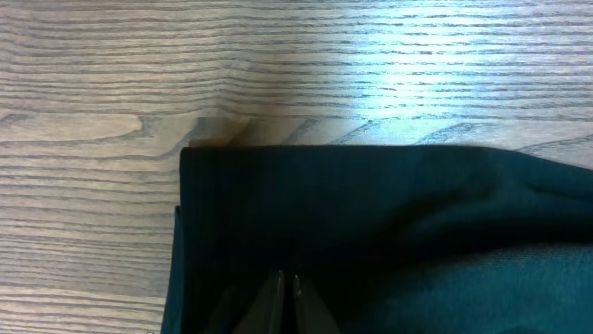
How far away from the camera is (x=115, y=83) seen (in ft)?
0.604

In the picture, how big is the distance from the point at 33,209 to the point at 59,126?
0.204ft

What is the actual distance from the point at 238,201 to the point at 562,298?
0.178 m

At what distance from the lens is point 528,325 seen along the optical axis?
6.80 inches

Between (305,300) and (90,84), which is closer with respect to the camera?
(305,300)

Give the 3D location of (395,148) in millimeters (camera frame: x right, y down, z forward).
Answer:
(54, -10, 178)

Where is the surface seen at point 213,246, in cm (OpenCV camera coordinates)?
(-5.0, 4.8, 19.4)

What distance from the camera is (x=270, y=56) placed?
0.570ft

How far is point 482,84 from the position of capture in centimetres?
16.8

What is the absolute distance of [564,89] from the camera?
16.6 centimetres

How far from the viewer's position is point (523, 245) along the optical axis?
17.2cm

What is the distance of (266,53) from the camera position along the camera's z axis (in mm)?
173

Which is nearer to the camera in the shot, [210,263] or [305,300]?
[305,300]

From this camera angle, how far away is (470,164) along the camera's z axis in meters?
0.174

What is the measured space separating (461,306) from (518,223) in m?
0.054

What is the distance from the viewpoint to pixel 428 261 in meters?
0.180

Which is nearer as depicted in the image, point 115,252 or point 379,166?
point 379,166

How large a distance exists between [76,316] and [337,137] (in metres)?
0.223

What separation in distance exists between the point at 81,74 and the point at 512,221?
0.834 ft

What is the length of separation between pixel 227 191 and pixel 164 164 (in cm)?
4.3

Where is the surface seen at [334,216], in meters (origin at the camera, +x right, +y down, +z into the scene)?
(0.021, 0.028, 0.184)

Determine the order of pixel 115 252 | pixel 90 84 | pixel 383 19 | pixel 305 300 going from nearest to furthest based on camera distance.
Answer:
1. pixel 305 300
2. pixel 383 19
3. pixel 90 84
4. pixel 115 252

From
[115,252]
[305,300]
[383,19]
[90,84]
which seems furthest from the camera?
[115,252]
